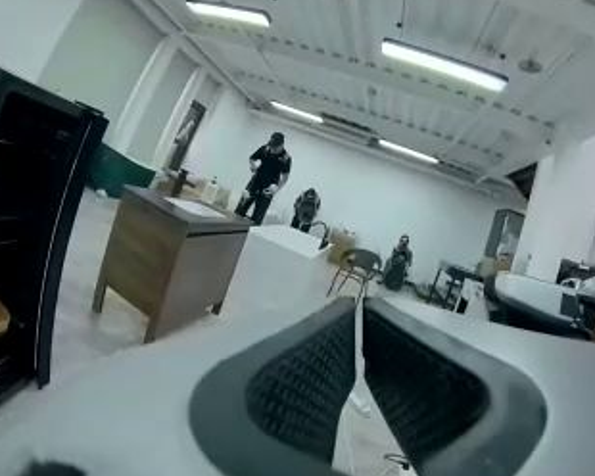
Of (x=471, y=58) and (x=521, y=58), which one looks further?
(x=471, y=58)

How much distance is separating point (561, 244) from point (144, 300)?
12.084ft

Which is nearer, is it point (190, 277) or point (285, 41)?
point (190, 277)

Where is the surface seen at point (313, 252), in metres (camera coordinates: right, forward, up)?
(0.157, 2.930, -0.145)

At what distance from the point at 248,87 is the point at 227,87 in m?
0.57

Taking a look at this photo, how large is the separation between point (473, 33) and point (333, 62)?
6.229 feet

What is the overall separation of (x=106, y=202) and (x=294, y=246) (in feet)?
8.36

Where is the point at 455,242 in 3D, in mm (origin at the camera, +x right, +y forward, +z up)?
(2670, 4582, -186)

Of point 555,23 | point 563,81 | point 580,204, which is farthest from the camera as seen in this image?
point 580,204

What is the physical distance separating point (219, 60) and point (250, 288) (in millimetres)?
4046

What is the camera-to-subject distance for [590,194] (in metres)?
2.43

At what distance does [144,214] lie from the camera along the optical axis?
145.0cm

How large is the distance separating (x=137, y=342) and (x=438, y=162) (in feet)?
15.36

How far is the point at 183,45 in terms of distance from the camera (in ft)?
13.09

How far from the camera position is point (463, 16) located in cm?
158.7

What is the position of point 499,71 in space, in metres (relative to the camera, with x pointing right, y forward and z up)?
(1.924, 2.028, 1.517)

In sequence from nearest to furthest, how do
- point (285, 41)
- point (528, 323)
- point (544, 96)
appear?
point (528, 323) < point (544, 96) < point (285, 41)

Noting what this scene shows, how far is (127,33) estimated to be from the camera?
3209 mm

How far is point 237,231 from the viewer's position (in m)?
1.94

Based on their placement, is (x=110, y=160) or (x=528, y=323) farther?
(x=110, y=160)

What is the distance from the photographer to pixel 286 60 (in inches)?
146.77

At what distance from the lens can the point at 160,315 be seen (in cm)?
150.8

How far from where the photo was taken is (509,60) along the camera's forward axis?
1812 mm
